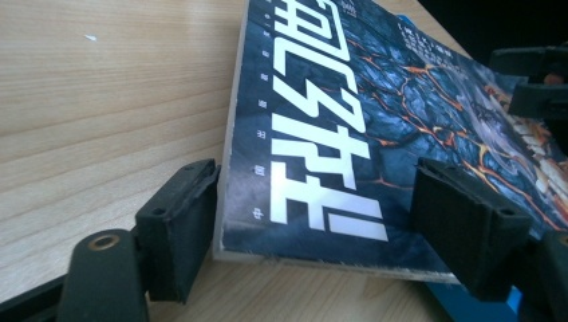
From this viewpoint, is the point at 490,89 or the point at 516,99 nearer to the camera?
the point at 516,99

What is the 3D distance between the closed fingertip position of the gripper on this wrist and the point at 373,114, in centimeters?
4.3

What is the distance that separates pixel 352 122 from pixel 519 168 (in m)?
0.137

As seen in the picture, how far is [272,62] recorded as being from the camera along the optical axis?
0.371 ft

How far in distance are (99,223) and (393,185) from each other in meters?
0.106

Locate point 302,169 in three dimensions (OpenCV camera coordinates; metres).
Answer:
(0.006, 0.003, 0.088)

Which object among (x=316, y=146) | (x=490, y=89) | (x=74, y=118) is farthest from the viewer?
(x=490, y=89)

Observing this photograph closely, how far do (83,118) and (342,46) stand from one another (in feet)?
0.431

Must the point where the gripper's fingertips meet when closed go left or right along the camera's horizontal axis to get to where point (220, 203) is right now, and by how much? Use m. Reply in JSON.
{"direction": "left", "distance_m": 0.027}

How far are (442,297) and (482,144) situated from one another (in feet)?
0.303

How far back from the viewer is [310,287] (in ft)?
0.428

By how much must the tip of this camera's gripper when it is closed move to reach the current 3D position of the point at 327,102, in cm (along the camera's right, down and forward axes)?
(0.7, -2.9, 0.2)

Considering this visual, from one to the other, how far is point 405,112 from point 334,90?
4.8cm

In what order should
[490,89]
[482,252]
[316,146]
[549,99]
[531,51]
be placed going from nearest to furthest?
[482,252]
[316,146]
[549,99]
[490,89]
[531,51]

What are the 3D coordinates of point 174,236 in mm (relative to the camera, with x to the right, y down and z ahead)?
(-24, 17, 63)

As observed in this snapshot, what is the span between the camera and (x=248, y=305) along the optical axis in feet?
0.374

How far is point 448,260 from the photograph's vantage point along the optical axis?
0.078 m

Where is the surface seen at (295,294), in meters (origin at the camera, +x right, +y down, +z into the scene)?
(0.005, 0.058, 0.125)

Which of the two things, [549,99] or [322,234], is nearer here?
[322,234]

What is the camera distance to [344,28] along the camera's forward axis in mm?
173

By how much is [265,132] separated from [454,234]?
59 millimetres

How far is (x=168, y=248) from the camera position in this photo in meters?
0.062

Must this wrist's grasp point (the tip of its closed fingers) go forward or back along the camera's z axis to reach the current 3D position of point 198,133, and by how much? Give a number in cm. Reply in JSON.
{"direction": "forward", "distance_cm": 3.2}

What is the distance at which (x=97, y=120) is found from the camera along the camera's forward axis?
0.123 meters

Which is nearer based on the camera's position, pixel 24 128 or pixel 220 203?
pixel 220 203

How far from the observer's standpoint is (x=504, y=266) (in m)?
0.065

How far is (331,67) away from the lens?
13.7cm
